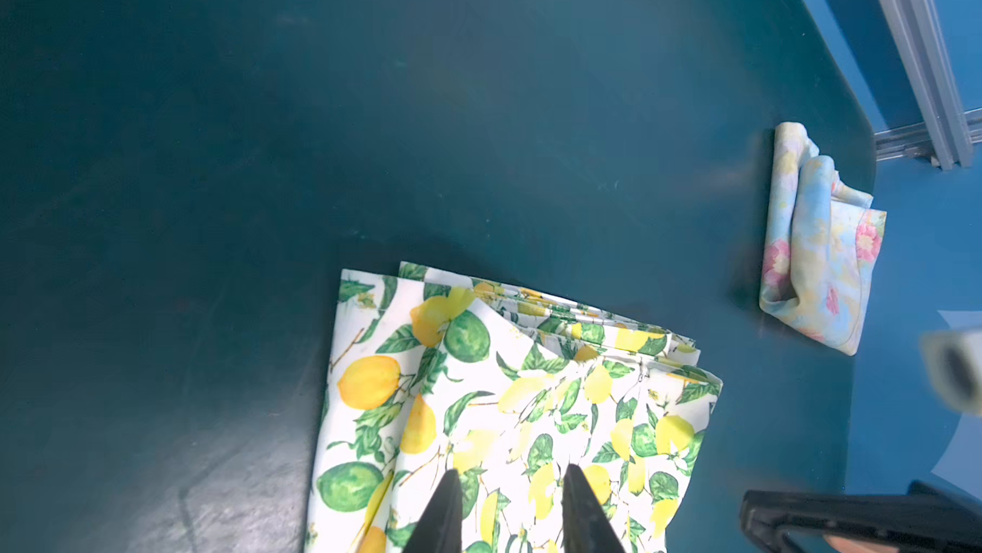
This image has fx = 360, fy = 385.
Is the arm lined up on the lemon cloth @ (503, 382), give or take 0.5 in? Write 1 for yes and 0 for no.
0

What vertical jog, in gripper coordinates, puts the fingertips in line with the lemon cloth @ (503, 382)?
down: 1.0 in

